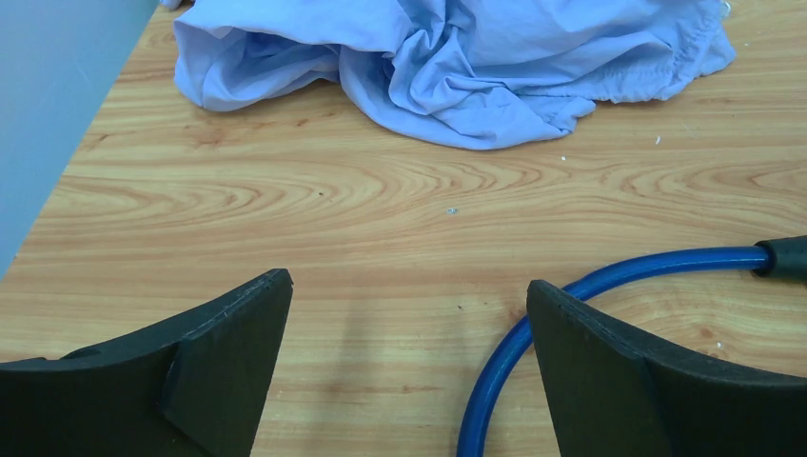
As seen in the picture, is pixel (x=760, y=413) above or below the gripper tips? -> below
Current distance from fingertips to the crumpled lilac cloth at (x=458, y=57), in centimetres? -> 18.0
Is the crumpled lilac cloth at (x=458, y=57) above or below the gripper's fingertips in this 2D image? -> above
